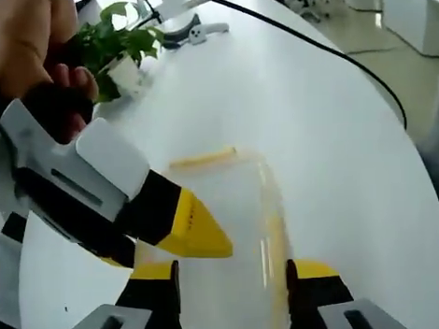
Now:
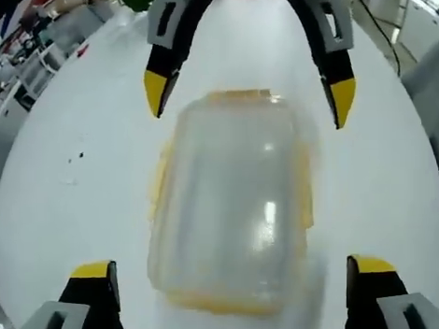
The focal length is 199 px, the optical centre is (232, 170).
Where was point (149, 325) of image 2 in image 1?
out of view
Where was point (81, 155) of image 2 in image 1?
[66, 309]
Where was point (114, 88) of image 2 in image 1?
hidden
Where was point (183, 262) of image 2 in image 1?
out of view
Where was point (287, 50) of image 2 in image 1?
[226, 166]
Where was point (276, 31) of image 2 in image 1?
[217, 119]
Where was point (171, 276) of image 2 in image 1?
out of view
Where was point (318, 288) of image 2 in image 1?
out of view
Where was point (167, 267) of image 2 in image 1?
out of view
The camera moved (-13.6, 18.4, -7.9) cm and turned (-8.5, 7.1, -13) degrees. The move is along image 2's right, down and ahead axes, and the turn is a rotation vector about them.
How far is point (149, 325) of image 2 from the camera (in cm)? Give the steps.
Match in image 1: out of view, so can't triangulate
Estimated depth ≈ 15.7 cm
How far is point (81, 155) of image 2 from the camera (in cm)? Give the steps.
Match in image 1: (66, 309)
Lens distortion: too large to triangulate
Estimated depth ≈ 27.8 cm
